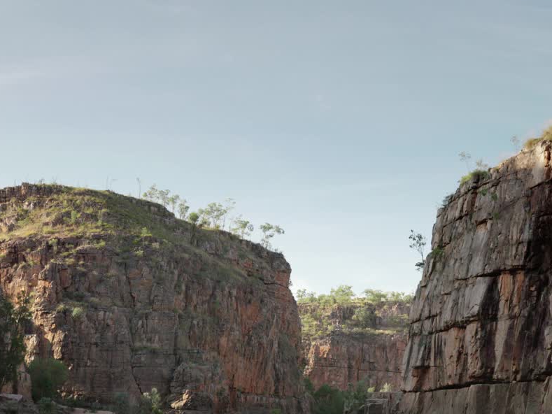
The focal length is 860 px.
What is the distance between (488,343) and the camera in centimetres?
6667

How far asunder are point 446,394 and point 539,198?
18178 millimetres

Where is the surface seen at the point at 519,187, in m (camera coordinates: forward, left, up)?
(68.75, -19.32, 1.52)

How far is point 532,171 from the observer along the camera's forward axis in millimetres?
67145

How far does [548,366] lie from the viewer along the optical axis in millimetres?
59009

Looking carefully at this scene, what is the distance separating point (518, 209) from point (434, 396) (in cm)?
1821

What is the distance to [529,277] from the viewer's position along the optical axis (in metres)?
65.2

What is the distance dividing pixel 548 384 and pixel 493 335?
29.9 ft

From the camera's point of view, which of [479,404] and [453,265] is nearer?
[479,404]

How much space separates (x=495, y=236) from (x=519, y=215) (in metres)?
3.34

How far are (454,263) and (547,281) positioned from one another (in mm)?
13467

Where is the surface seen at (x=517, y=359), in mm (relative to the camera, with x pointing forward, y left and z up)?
(62931, -17581, -11090)

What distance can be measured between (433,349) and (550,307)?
17.0 m

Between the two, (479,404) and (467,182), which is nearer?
(479,404)

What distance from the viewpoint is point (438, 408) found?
2844 inches

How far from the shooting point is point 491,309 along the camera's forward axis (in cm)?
6746

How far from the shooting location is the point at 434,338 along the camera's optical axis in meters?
76.8

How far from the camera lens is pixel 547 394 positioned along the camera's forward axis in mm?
57262

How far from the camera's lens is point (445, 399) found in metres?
71.4

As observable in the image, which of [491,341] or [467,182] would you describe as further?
[467,182]

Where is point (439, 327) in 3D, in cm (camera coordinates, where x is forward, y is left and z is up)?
(7633, -1447, -1068)
